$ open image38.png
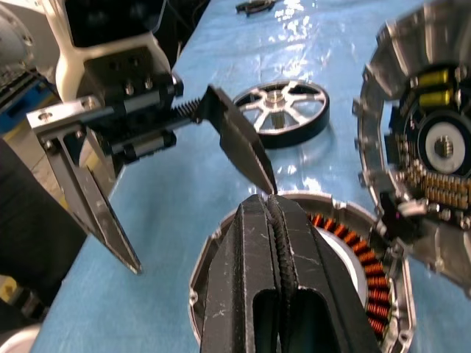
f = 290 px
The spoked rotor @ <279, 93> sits 25 cm from the camera.
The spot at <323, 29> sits 40 cm from the camera.
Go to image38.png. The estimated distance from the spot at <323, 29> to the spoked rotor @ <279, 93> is 23 cm.
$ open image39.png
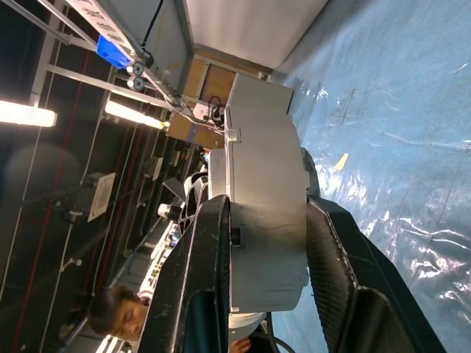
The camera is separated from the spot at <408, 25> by 32 cm.
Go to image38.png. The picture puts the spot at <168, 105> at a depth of 16 cm.
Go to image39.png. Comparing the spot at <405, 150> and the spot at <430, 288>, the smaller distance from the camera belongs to the spot at <430, 288>.
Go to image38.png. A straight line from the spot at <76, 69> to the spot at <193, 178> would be 12 cm long.
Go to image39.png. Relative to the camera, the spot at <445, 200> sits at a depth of 20 cm.
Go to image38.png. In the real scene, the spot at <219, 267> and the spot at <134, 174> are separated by 21 cm, point to point.
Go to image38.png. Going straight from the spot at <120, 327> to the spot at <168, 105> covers 13 cm.
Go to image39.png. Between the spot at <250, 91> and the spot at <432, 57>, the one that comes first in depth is the spot at <432, 57>.
